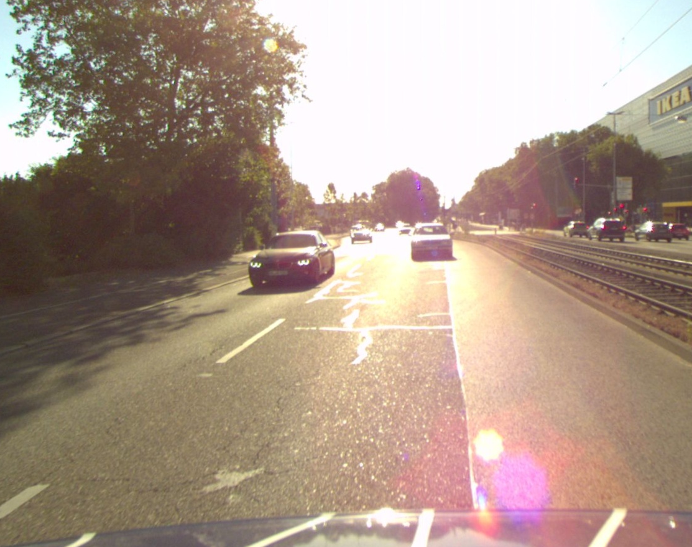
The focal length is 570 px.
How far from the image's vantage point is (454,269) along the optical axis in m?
18.1

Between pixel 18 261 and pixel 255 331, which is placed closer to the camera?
pixel 255 331

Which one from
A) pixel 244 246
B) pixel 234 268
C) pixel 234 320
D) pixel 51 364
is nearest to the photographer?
pixel 51 364

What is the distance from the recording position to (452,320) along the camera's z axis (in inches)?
366

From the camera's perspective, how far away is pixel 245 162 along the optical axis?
30.3m

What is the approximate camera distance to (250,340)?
8.96 meters

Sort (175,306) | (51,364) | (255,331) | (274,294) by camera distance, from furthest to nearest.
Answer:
1. (274,294)
2. (175,306)
3. (255,331)
4. (51,364)

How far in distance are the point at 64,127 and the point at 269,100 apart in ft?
27.7

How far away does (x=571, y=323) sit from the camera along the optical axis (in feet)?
27.4

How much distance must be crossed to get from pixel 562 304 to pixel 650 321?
1618 mm

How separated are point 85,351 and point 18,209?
9.08 metres

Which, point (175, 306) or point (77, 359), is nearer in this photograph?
point (77, 359)

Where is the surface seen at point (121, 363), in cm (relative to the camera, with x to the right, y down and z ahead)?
(-282, 113, 804)

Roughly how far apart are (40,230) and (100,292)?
228 centimetres

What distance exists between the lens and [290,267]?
49.9 ft

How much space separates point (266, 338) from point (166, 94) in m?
16.9

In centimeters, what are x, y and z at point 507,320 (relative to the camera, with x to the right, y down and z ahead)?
(266, 75, 892)

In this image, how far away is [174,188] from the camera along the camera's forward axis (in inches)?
974

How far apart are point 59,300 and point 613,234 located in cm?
3430

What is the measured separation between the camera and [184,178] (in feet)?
82.7

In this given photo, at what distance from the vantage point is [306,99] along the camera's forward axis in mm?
27161

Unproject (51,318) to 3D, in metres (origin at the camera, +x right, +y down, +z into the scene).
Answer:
(-5.57, 0.80, 12.13)

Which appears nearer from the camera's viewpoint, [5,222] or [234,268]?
[5,222]
